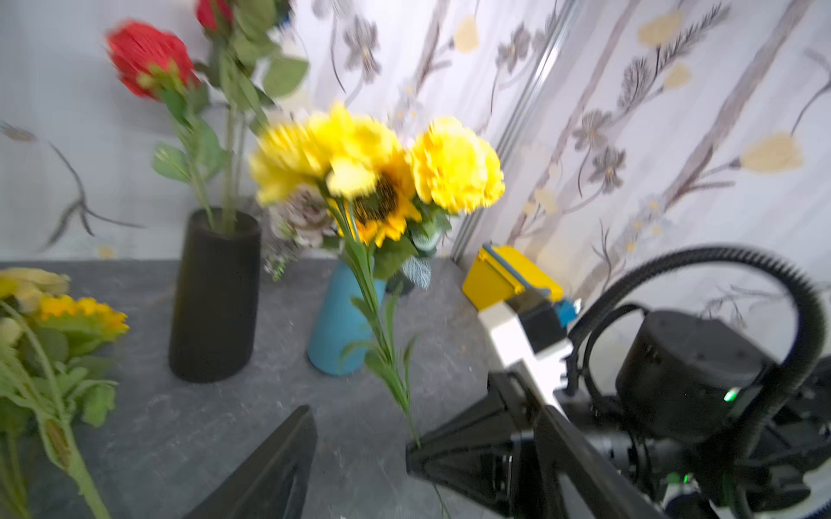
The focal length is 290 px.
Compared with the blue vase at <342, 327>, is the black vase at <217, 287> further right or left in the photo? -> Left
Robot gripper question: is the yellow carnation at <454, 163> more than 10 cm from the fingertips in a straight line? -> Yes
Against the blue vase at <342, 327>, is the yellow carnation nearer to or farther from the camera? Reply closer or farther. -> Closer
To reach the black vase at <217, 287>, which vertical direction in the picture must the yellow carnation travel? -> Down
